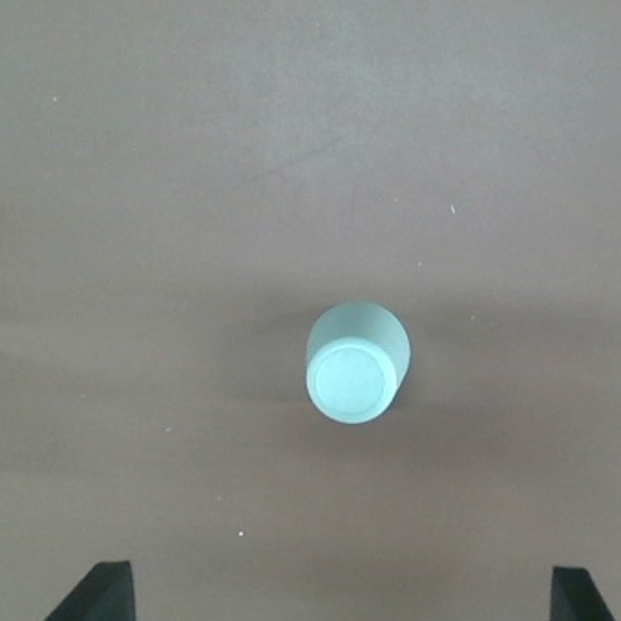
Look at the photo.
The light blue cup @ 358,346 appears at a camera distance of 44 cm.
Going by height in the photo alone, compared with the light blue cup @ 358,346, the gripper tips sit lower.
